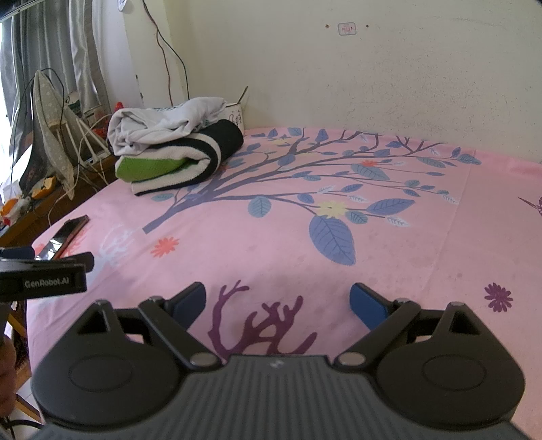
Operator: I want the one farther from the camera, point (389, 139) or point (428, 188).
Robot: Point (389, 139).
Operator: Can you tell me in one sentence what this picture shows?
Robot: A black gripper is held over a bed covered with a pink sheet printed with branches, leaves and flowers, with a pile of folded fabric near the wall.
Operator: Between point (431, 184) and the pink printed sheet at (389, 244), which is nearer the lens?
Robot: The pink printed sheet at (389, 244).
Operator: How far off is point (242, 65) from whoever took this picture?
Robot: 51.0 cm.
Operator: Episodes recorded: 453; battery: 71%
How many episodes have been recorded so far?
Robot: 453 episodes have been recorded so far.
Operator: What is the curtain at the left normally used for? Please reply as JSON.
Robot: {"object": "curtain", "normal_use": "covering a window to block light and give privacy"}
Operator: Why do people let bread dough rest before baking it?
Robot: Resting gives the yeast time to make gas, so the dough rises and the bread turns out lighter.
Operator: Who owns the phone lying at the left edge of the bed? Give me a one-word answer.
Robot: Unknown
